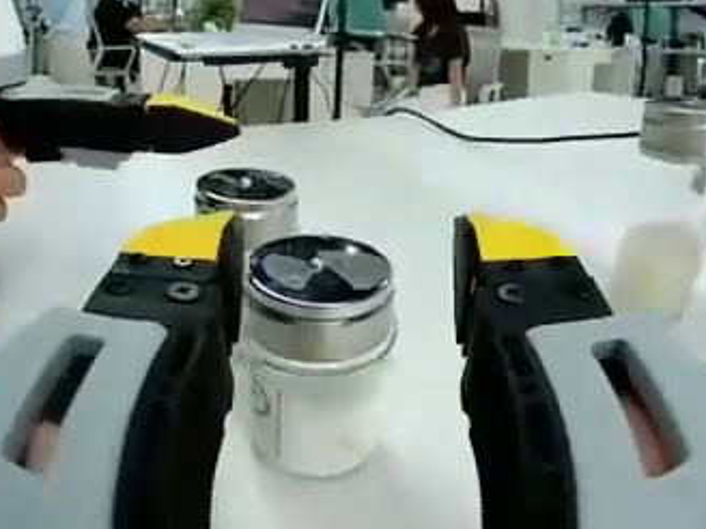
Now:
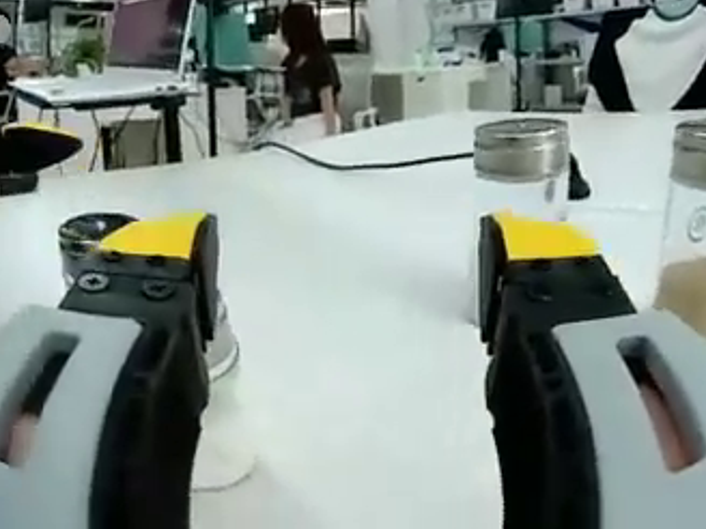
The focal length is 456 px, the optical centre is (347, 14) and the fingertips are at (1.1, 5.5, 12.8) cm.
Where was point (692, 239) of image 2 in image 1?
out of view
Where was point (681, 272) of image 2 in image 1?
out of view
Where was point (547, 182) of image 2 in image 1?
[702, 168]
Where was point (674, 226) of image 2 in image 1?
out of view
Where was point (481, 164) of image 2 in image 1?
[647, 140]
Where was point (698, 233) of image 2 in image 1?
out of view
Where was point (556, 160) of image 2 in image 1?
out of view
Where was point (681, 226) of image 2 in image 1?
out of view
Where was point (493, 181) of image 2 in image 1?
[657, 160]
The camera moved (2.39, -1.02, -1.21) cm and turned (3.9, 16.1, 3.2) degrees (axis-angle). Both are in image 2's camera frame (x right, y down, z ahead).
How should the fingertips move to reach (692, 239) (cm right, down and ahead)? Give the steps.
In image 1: out of view, so can't triangulate
Depth ≈ 14.3 cm
Right of the camera ≈ 15.6 cm
Down from the camera ≈ 10.2 cm
From the fingertips = (right, down, depth) − fingertips = (15.6, 10.2, 14.3) − (1.1, 5.5, 12.8) = (14.5, 4.7, 1.5) cm
Between the fingers? no
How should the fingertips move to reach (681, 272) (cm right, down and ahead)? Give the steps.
In image 1: out of view, so can't triangulate
Depth ≈ 14.5 cm
Right of the camera ≈ 15.7 cm
Down from the camera ≈ 12.2 cm
From the fingertips = (right, down, depth) − fingertips = (15.7, 12.2, 14.5) − (1.1, 5.5, 12.8) = (14.6, 6.7, 1.7) cm
Between the fingers? no
